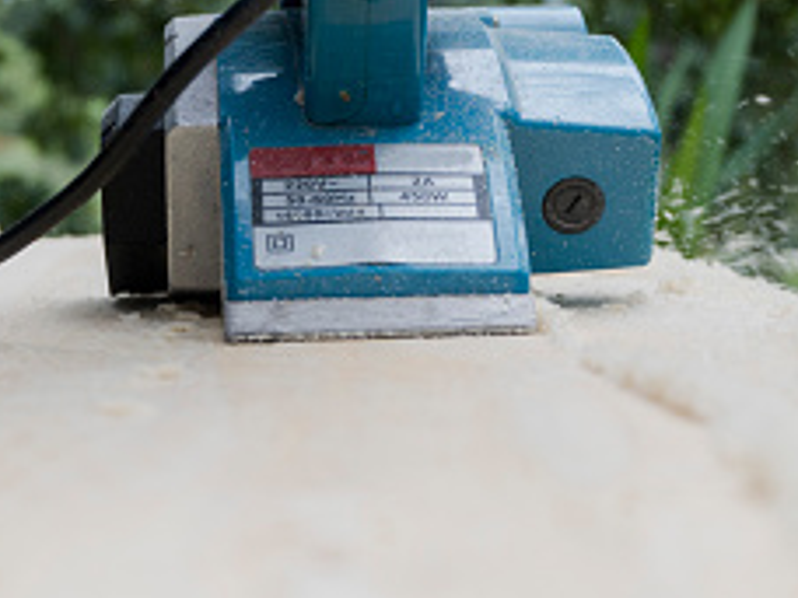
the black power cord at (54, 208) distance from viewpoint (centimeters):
58.8
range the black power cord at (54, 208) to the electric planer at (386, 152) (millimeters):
103
